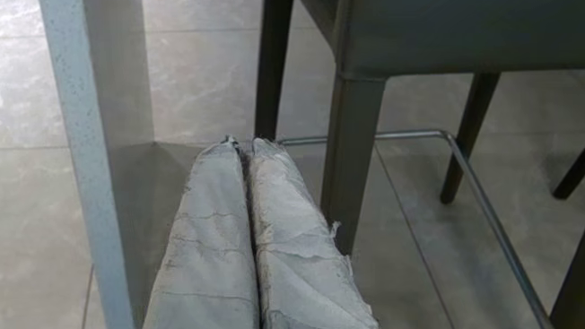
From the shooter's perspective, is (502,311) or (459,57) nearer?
(459,57)

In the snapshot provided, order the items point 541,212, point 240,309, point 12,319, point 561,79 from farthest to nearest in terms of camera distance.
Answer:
point 561,79 > point 541,212 > point 12,319 > point 240,309

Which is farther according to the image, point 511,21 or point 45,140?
point 45,140

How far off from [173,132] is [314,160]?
0.34 m

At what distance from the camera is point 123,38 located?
2.520 ft

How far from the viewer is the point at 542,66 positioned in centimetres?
58.9

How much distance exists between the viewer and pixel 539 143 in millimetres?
1463

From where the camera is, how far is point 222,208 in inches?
4.25

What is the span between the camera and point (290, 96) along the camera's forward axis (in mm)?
1556

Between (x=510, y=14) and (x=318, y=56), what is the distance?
121.5 centimetres

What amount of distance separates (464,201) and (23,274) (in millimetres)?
886

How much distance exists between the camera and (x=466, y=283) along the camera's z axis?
109.3 centimetres

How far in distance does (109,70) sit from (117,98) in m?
0.07

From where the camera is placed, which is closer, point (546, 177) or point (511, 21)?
point (511, 21)

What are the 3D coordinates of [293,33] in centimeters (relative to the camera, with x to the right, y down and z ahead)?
(-0.9, -40.3, 184.7)

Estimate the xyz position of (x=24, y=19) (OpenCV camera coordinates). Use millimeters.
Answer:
(-884, -484, 1821)

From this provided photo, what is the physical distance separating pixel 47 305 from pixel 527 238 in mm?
905

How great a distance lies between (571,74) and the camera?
68.56 inches

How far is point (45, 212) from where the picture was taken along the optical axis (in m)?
1.12

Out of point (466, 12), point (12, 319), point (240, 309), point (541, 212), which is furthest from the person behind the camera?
point (541, 212)

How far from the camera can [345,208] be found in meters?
0.65

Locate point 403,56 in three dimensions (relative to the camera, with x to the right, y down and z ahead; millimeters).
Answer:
(94, -95, 549)

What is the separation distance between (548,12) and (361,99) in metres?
0.17
